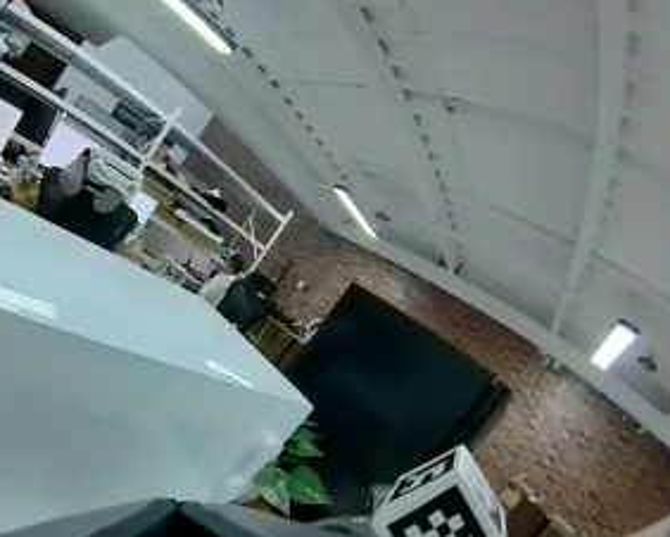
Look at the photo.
What is the depth value of pixel (307, 283)? Use a full sentence. The distance between the lens and pixel (307, 283) is 5.55 m.
Depth to pixel (426, 77), please. Use a full sentence. Pixel (426, 77) appears at a camera distance of 2.67 m.
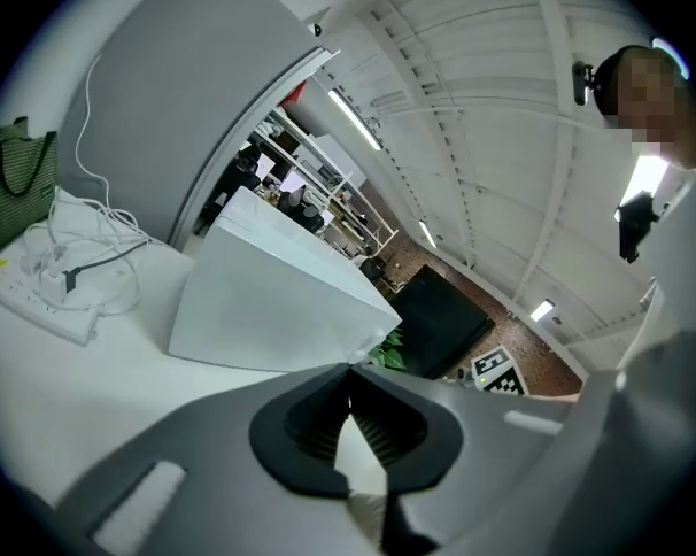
What is the depth value of pixel (480, 149)? Use a full sentence. The distance between the lens and pixel (480, 149) is 1.52 m.
Depth to pixel (400, 254), please. Use a full sentence. Pixel (400, 254) appears at a camera distance of 5.21 m.
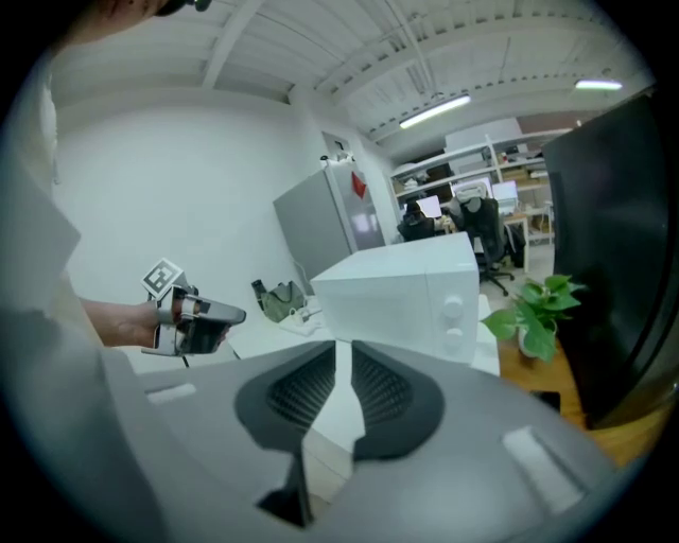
What is the depth value of pixel (264, 328)? Use a full sentence. The distance between the lens and pixel (264, 328) is 0.84 m.
Depth to pixel (266, 214), please. Use a full sentence. Pixel (266, 214) appears at a camera distance of 1.09 m.
